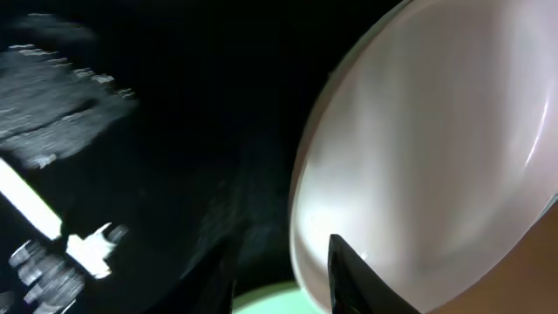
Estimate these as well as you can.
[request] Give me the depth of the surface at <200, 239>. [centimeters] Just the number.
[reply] 13.1
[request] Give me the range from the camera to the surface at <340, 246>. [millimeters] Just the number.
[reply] 83
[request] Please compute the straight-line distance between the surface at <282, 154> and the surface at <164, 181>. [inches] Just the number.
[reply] 2.1
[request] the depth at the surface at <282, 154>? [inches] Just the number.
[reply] 5.3
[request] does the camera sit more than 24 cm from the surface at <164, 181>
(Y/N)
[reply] N
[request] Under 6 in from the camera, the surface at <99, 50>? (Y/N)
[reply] Y
